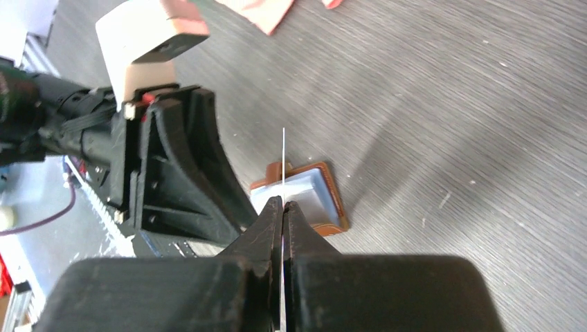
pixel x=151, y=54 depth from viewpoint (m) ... 0.184
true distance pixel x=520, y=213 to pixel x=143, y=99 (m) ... 0.281
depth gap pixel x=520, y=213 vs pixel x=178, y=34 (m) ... 0.044
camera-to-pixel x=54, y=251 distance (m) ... 0.638
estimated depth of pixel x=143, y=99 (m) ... 0.196
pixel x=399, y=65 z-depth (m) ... 0.258
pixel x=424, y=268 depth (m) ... 0.033
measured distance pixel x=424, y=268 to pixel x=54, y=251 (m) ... 0.817
